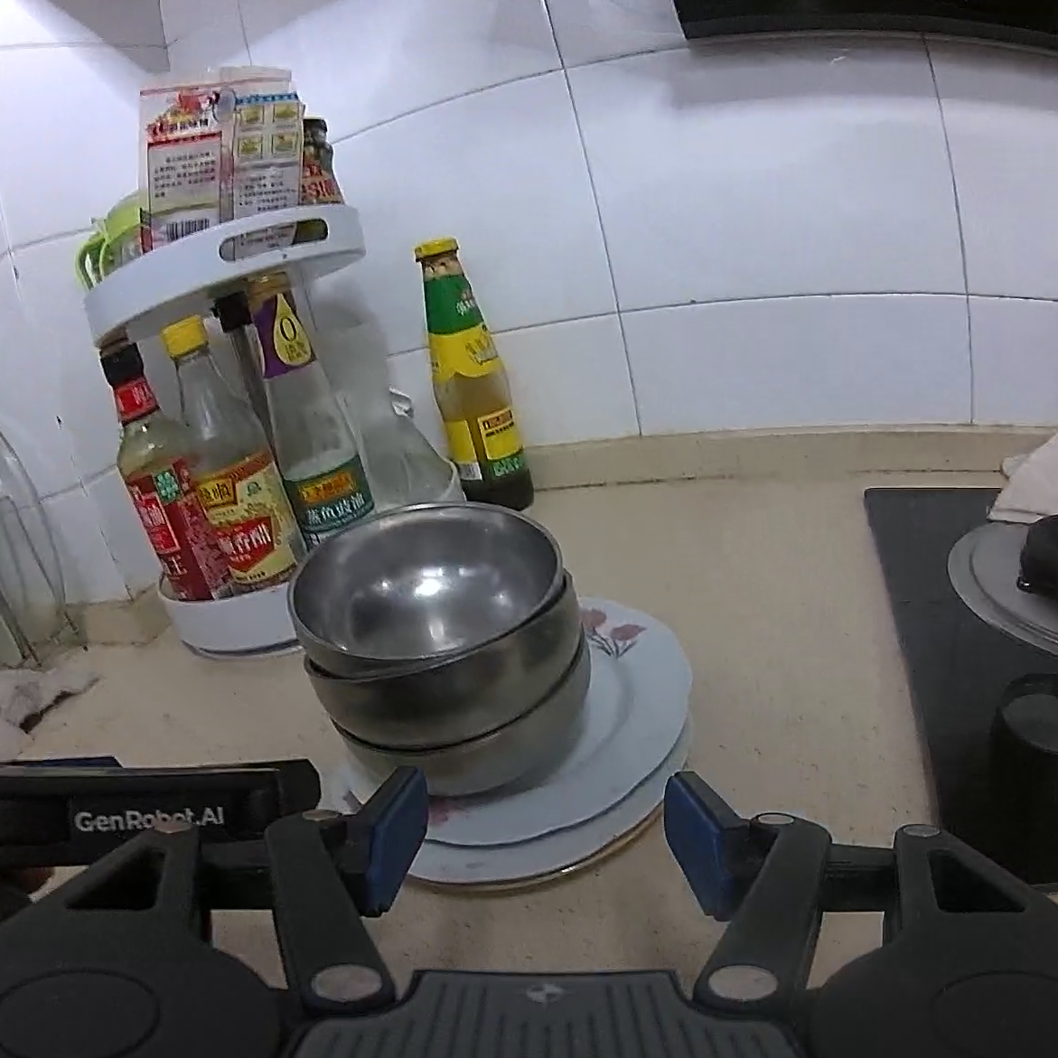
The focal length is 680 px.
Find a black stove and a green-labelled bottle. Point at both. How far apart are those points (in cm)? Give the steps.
Black stove: at (990, 724), depth ≈ 27.6 cm
Green-labelled bottle: at (480, 389), depth ≈ 57.6 cm
Gap across the image ≈ 37.9 cm
Depth gap = 57.6 - 27.6 = 30.0 cm
Straight-line distance = √(gap across the image² + depth gap²) = √(37.9² + 30.0²) = 48.3 cm
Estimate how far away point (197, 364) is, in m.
0.403
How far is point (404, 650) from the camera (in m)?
0.291
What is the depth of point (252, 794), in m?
0.151
